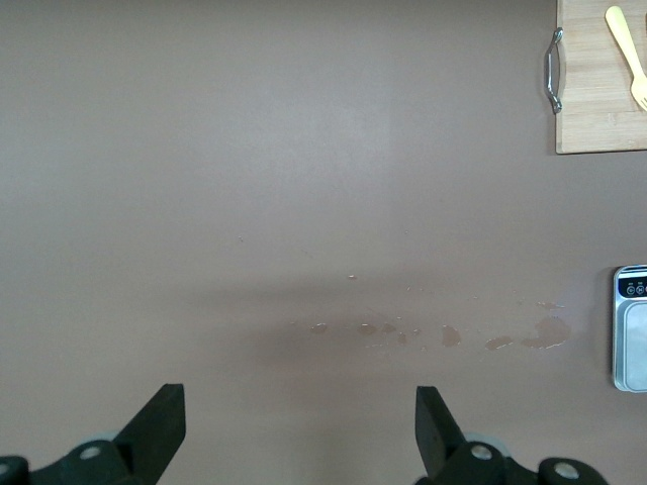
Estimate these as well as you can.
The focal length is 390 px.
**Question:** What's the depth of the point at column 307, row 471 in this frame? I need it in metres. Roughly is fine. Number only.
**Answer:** 0.65

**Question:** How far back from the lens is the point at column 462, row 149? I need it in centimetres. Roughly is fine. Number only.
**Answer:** 59

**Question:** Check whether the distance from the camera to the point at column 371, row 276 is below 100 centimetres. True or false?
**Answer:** True.

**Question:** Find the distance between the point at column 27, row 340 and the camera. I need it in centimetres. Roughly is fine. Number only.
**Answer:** 61

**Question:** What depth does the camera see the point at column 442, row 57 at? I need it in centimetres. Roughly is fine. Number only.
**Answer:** 57

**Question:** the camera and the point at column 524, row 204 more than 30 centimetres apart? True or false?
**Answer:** True.

